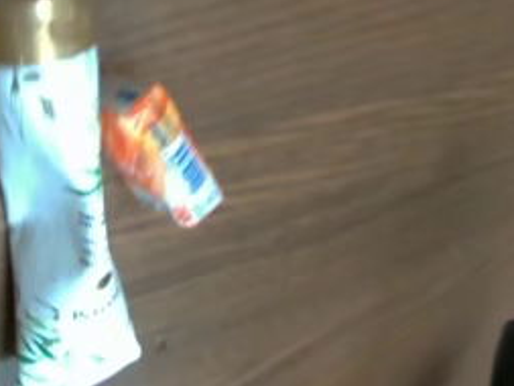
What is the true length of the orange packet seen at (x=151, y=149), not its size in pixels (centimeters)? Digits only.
7.5

